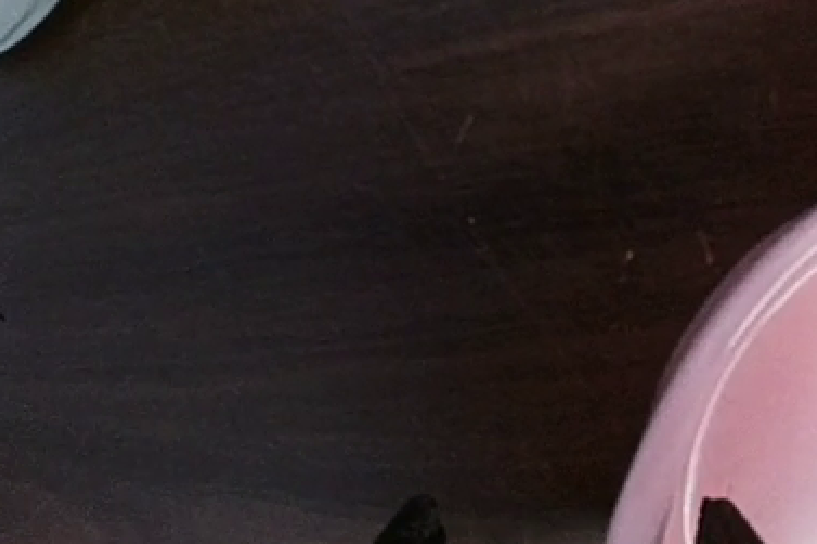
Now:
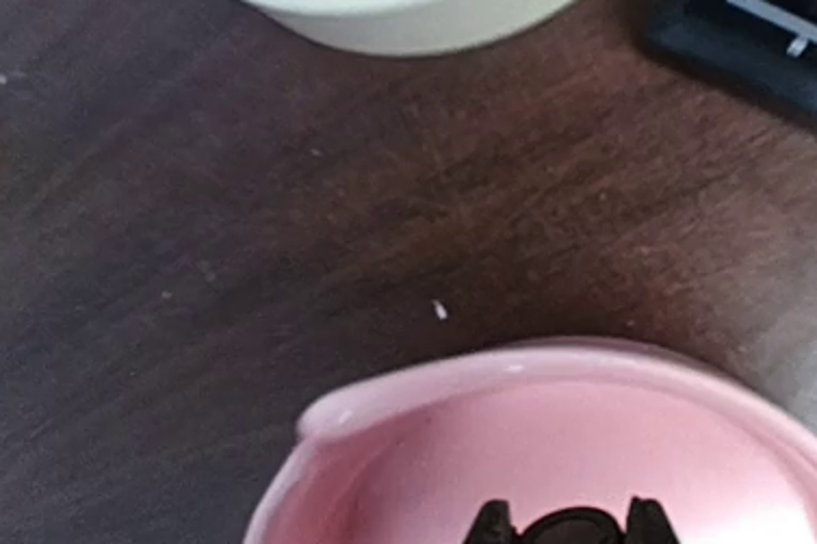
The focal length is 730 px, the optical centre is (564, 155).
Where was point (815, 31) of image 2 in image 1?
out of view
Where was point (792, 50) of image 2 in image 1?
out of view
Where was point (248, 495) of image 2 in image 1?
hidden
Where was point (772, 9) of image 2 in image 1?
out of view
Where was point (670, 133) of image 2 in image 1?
out of view
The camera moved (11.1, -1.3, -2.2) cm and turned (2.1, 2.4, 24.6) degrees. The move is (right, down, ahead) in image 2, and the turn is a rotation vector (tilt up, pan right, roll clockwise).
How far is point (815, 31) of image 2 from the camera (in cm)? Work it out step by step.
Match in image 1: out of view, so can't triangulate
Depth ~ 13.7 cm
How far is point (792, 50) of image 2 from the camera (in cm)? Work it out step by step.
Match in image 1: out of view, so can't triangulate
Depth ~ 13.7 cm
